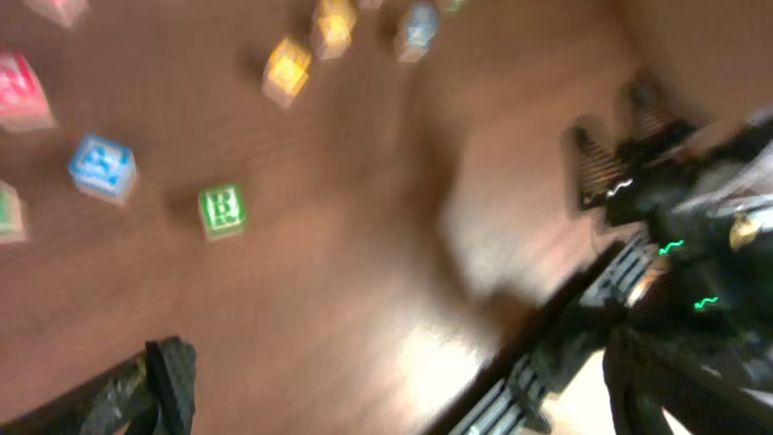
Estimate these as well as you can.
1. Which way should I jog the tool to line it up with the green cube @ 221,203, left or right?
left
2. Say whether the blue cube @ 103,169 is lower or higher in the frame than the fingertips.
higher
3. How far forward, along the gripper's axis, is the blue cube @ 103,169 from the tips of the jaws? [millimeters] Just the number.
212
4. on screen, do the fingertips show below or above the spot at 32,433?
above
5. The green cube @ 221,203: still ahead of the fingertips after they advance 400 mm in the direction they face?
no
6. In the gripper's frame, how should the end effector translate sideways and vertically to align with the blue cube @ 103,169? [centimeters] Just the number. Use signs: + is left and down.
(21.7, 2.5)
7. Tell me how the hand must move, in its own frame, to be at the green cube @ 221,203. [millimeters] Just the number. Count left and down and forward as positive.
(137, 59, 225)
